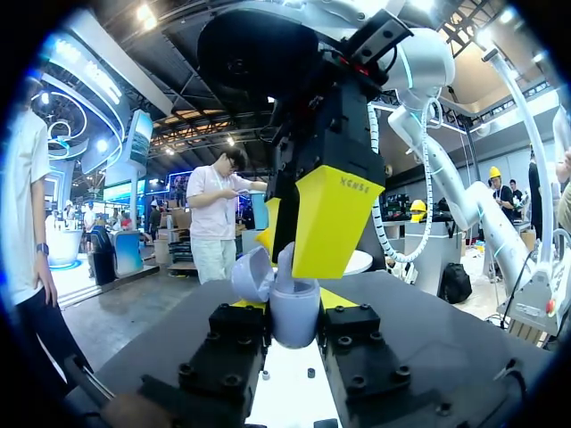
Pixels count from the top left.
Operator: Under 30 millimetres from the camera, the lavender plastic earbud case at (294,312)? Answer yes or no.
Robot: No
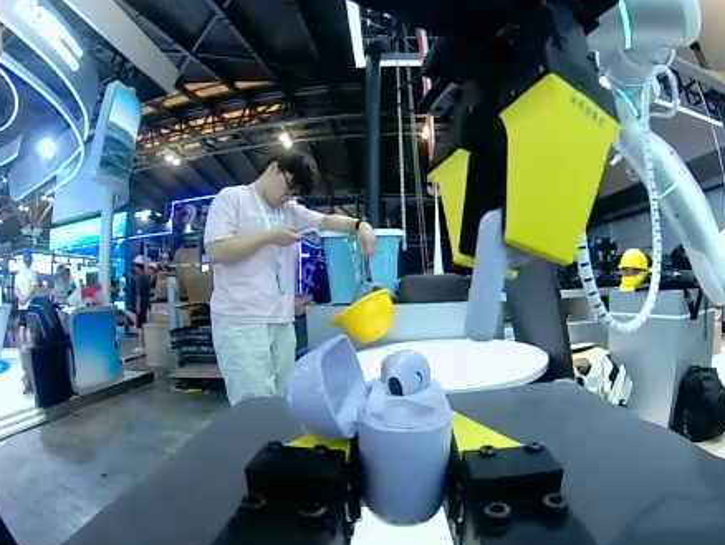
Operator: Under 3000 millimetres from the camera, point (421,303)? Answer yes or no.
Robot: Yes
